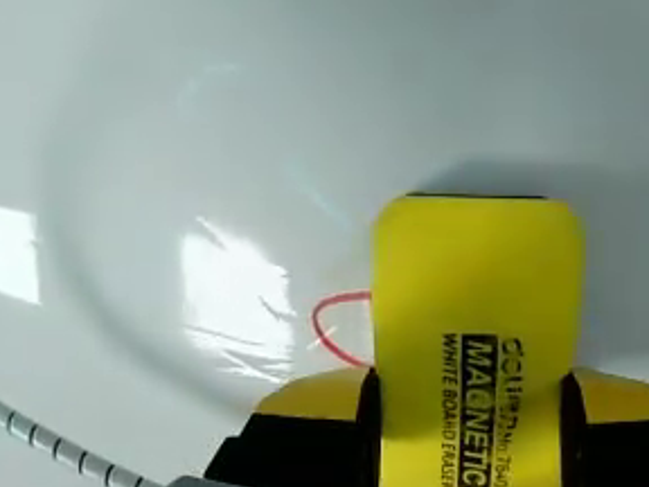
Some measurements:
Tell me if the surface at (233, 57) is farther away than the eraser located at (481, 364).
yes

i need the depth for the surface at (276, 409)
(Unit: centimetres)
9.0 cm from the camera.

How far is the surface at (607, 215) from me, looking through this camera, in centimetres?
Its depth is about 11.6 cm.

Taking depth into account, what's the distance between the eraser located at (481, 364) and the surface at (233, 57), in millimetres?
About 115 mm, straight-line.

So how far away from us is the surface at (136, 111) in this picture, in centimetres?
It's roughly 15.6 cm from the lens.

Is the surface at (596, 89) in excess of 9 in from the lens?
no

